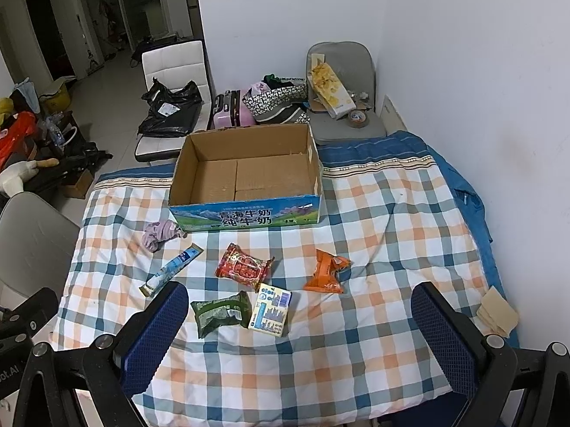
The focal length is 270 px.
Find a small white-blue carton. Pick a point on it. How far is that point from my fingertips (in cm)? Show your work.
Where the fingertips would meet: at (299, 280), depth ≈ 12.9 cm
Small white-blue carton: at (271, 308), depth ≈ 48.5 cm
Forward = object depth - fingertip depth = 48.5 - 12.9 = 35.6 cm
Right of the fingertips ≈ -5.0 cm
Down from the fingertips ≈ 15.8 cm
Total distance = √(forward² + right² + down²) = √(35.6² + (-5.0)² + 15.8²) = 39.3 cm
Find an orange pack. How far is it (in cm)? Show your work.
Pixel: (328, 270)
Edge pixels: (321, 292), (334, 255)
Size in pixels = √((334 - 321)² + (292 - 255)²) = 39 px
Actual size ≈ 8.2 cm
Distance from the camera = focal length · actual size / size in pixels = 270 · 8.2 / 39 = 56.8 cm
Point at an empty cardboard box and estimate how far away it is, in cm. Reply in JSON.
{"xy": [250, 177], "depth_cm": 72.4}
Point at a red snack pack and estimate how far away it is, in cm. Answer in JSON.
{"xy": [243, 266], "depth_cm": 55.4}
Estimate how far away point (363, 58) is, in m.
1.33
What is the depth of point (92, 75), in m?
3.32
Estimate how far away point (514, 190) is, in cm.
51.7
